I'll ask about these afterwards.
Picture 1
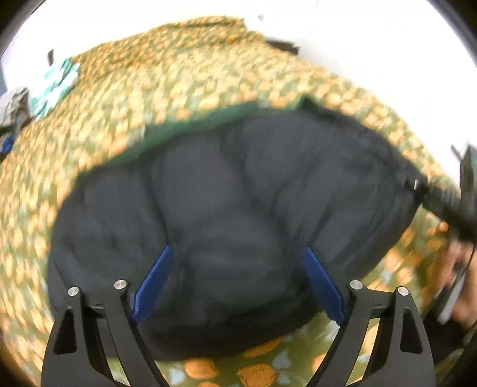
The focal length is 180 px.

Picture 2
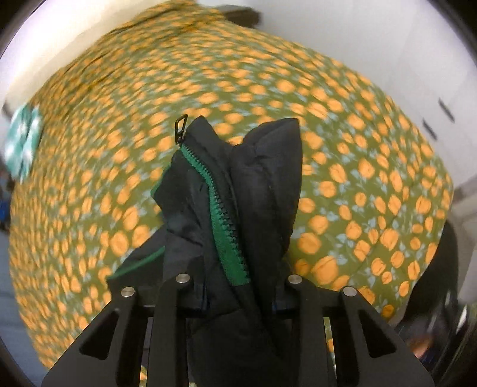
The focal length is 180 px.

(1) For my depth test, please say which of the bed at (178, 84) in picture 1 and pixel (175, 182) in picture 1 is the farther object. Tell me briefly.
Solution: The bed at (178, 84) in picture 1 lies farther out.
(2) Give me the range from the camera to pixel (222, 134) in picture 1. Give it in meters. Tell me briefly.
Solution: It's about 0.237 m away.
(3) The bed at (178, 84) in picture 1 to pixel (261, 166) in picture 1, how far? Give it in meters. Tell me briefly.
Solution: Best guess: 0.476 m.
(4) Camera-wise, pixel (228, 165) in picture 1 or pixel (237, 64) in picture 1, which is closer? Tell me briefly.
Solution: Going with pixel (228, 165) in picture 1.
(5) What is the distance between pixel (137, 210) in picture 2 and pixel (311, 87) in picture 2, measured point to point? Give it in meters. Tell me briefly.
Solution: Roughly 0.549 m.
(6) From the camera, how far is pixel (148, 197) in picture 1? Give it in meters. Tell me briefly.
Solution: Depth: 0.191 m.
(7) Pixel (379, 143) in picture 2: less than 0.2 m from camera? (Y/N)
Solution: N
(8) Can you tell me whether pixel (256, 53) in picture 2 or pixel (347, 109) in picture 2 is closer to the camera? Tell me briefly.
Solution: Pixel (347, 109) in picture 2, by the look of it.
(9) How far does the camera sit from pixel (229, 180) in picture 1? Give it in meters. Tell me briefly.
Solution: I'd say 0.202 m.
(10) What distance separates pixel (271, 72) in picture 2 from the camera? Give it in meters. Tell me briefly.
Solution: Estimated at 0.459 m.
